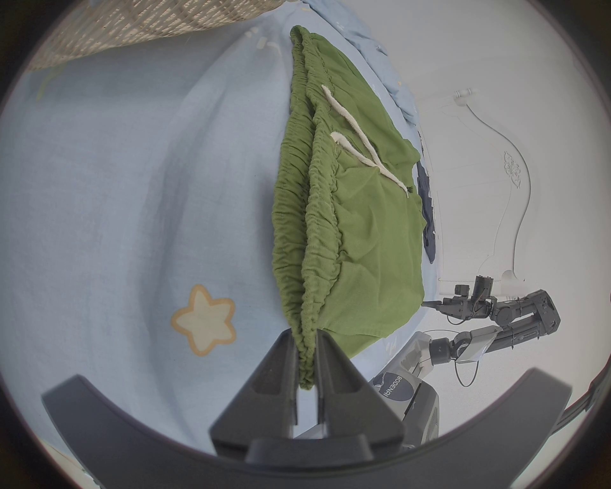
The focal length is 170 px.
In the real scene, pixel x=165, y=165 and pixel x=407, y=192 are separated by 0.344 metres, point to point.
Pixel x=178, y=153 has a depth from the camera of 0.066 metres.
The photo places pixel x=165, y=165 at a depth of 0.062 metres.
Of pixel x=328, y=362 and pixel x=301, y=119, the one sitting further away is pixel x=301, y=119.
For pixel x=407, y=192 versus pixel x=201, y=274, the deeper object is pixel x=407, y=192.
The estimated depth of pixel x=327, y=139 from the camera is 0.118 metres.
